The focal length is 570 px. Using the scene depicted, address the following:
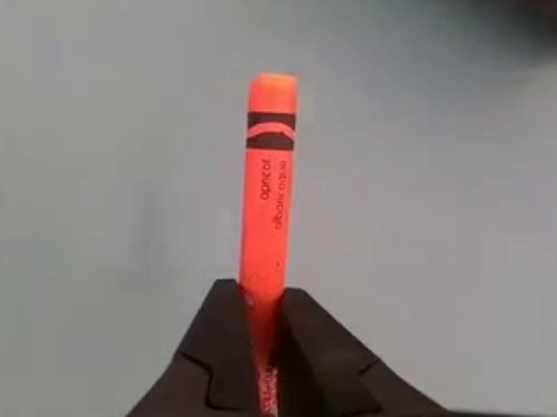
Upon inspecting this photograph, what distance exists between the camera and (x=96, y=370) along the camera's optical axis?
15.8 centimetres

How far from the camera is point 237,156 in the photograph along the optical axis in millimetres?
169

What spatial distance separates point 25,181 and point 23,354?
0.049 metres

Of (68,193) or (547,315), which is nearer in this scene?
(68,193)

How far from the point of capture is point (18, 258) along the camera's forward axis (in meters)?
0.153

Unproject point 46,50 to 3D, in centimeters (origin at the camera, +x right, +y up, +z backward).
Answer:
(-6.5, 4.5, -15.5)

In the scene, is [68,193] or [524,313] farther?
[524,313]

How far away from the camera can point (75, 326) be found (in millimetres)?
156

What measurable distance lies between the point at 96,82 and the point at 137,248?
0.160 ft

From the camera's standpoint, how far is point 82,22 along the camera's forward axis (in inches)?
6.20

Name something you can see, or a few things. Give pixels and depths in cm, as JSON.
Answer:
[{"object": "orange crayon", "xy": [266, 188], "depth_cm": 9.6}]

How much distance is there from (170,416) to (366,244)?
12.6 centimetres

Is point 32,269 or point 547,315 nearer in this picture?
point 32,269

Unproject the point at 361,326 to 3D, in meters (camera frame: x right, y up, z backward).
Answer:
(0.025, -0.036, -0.179)

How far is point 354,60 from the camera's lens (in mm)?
178

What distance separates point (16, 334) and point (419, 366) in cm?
12.2

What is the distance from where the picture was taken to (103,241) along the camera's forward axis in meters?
0.159

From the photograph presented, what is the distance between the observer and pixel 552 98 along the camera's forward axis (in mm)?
196
